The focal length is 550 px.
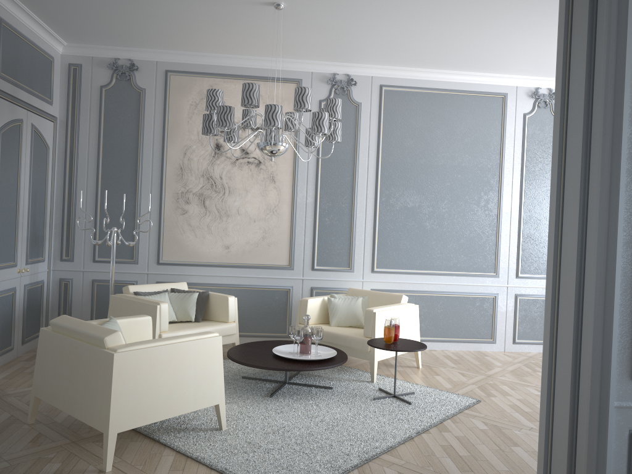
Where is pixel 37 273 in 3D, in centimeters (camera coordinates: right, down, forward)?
(-243, 40, 479)

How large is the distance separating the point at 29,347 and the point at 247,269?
1985 mm

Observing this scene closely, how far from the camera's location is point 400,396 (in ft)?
12.6

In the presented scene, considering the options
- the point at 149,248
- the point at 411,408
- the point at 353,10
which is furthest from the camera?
the point at 149,248

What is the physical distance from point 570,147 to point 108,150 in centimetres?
430

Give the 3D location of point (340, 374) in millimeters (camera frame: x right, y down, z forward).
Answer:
(198, 1162, 4330)

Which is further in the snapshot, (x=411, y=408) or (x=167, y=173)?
(x=167, y=173)

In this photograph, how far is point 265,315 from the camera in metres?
5.27

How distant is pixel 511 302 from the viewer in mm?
5490

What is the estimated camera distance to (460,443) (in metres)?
3.07

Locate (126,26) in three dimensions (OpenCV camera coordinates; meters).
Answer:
(-1.56, -1.65, 4.50)

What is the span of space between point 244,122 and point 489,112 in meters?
2.61

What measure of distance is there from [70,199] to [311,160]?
2.29m

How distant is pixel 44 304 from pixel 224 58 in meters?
2.81

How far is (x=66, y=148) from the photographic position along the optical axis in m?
5.08

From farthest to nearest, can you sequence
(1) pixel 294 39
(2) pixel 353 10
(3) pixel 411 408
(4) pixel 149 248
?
(4) pixel 149 248 → (1) pixel 294 39 → (2) pixel 353 10 → (3) pixel 411 408

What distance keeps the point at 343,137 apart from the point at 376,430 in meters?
2.97

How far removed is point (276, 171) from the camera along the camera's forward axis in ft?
17.3

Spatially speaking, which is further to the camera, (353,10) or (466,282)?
(466,282)

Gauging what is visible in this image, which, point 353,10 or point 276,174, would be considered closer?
point 353,10

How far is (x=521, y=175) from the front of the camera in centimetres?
548

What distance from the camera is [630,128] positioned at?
1735mm

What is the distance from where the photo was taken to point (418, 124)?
5385 mm
